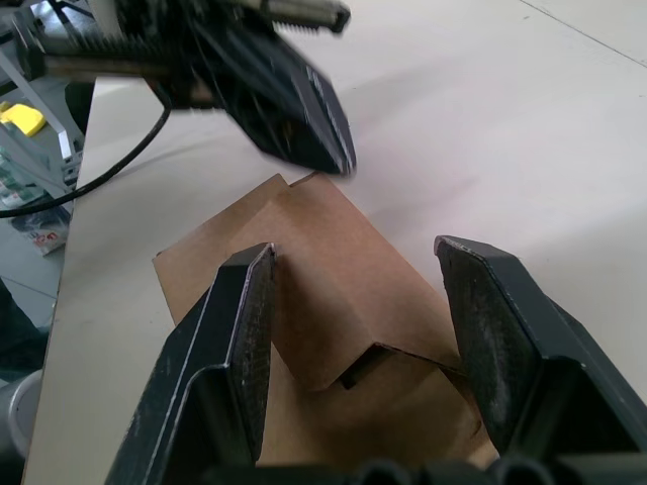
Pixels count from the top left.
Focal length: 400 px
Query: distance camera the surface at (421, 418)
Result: 89 mm.
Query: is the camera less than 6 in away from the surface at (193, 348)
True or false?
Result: True.
